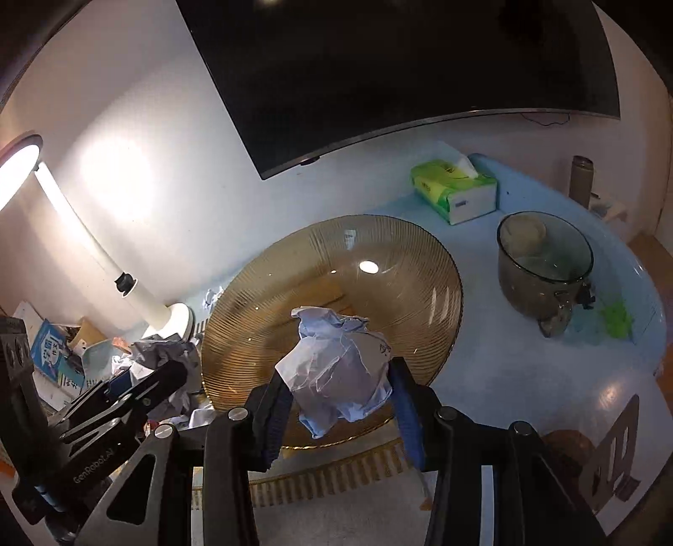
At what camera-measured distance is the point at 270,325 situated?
32.8 centimetres

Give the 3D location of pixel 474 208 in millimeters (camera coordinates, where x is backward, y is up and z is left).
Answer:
(-348, 139, -211)

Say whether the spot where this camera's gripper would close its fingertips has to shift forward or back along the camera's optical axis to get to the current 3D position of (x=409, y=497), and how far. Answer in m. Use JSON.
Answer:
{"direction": "forward", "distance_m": 0.031}

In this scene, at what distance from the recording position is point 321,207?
1.441 ft

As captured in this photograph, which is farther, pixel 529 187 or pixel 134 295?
pixel 134 295

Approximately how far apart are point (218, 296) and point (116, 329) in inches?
16.22

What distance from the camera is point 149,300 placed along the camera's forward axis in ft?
1.262

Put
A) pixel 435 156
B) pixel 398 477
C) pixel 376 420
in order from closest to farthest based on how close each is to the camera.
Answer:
1. pixel 376 420
2. pixel 398 477
3. pixel 435 156

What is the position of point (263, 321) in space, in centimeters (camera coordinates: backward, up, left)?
(-32.7, -3.2, 9.9)

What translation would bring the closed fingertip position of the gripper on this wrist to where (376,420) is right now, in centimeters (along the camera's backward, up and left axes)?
(-2.2, -4.2, -2.3)

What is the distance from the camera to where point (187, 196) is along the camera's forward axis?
35.9 cm

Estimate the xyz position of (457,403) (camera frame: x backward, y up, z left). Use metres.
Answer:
(-0.203, -0.096, -0.106)

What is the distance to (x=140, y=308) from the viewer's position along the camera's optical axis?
37.3cm

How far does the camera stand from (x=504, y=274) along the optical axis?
8.58 inches

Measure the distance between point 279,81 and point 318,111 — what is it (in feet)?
0.196

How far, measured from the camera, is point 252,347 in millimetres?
299

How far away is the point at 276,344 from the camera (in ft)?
1.011

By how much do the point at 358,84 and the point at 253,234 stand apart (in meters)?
0.309

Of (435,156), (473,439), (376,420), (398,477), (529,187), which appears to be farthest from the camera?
(435,156)

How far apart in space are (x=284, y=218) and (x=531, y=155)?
59.0cm

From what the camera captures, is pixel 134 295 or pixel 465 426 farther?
pixel 134 295

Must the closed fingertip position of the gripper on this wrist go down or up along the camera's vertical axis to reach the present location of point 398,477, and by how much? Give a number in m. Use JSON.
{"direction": "down", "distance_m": 0.115}

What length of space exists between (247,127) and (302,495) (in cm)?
38.6

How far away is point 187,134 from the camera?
29.1 cm

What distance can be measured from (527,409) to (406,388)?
0.577 ft

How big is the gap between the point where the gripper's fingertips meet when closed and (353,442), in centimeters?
12.7
